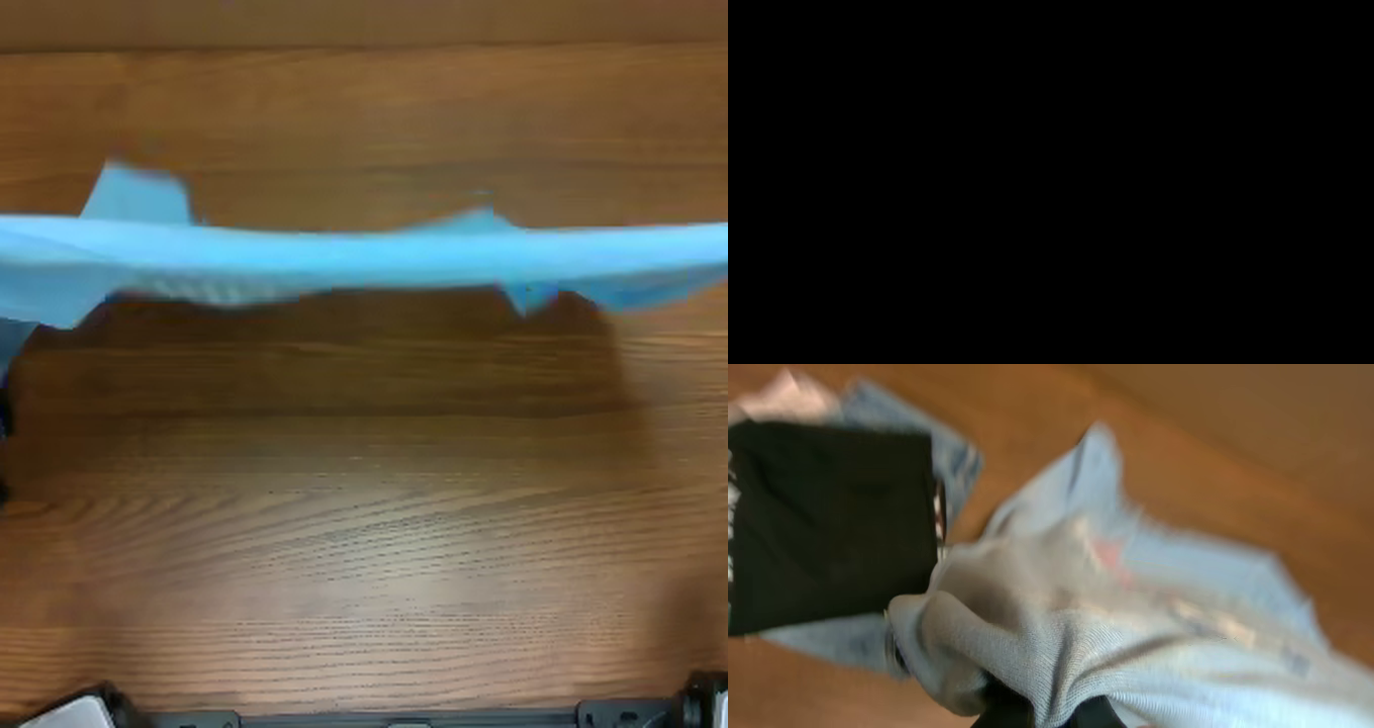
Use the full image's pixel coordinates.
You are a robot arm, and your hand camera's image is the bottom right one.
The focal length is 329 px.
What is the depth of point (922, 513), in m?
0.363
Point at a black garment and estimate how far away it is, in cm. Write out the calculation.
Position in the image: (829, 527)
Edge pixels: (833, 426), (833, 617)
Span in the image = 617 - 426 = 191 px
True span ≈ 20.6 cm
Distance from the camera = focal length * true span / span in the image = 329 * 20.6 / 191 = 35.5 cm
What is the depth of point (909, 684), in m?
0.419
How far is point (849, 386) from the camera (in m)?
0.486
